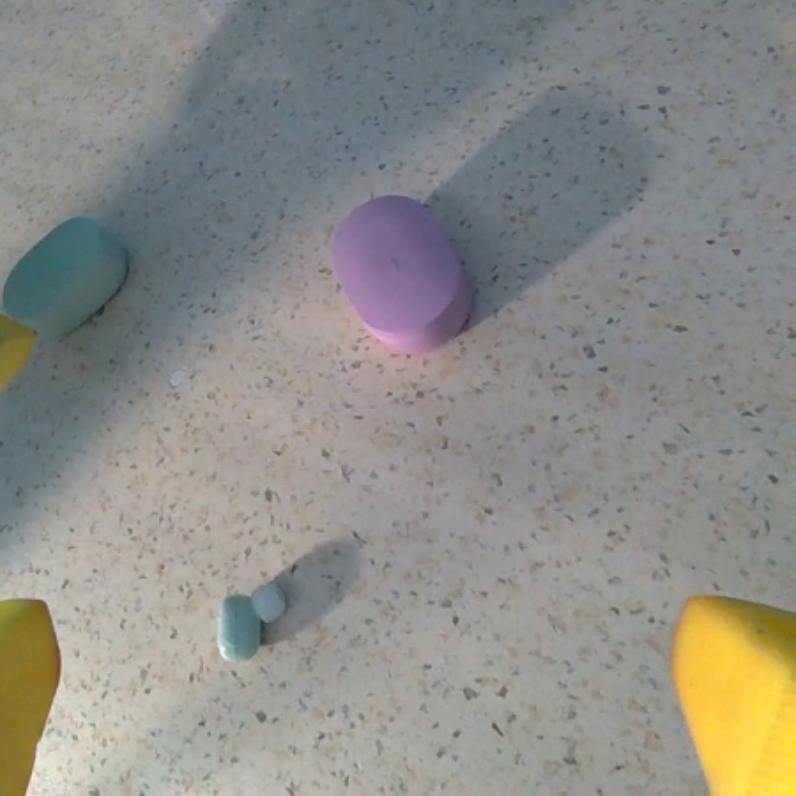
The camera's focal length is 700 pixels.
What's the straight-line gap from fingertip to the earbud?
14.8 centimetres
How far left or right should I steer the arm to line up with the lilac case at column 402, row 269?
right by 1.5 centimetres
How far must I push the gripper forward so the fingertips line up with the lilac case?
16.0 centimetres
